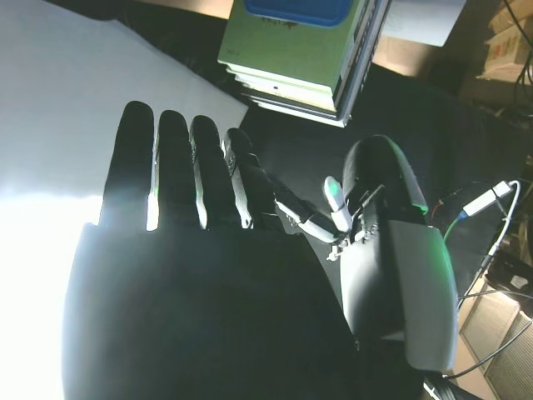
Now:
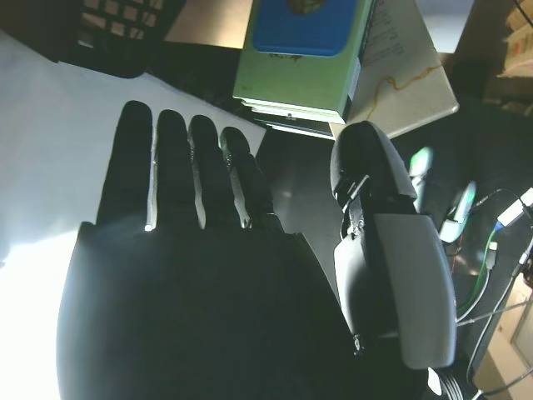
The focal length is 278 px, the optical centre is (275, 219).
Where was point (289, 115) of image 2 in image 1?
[275, 89]
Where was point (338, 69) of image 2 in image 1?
[334, 42]
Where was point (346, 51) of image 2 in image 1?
[345, 23]
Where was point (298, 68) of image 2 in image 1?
[292, 37]
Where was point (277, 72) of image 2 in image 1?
[269, 39]
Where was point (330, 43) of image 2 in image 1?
[327, 13]
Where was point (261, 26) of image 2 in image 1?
out of view
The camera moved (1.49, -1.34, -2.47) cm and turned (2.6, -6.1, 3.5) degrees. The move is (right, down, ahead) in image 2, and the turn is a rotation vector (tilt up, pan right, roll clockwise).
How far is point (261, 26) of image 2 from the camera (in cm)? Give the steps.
Match in image 1: out of view, so can't triangulate
Depth by eye ≈ 44.2 cm
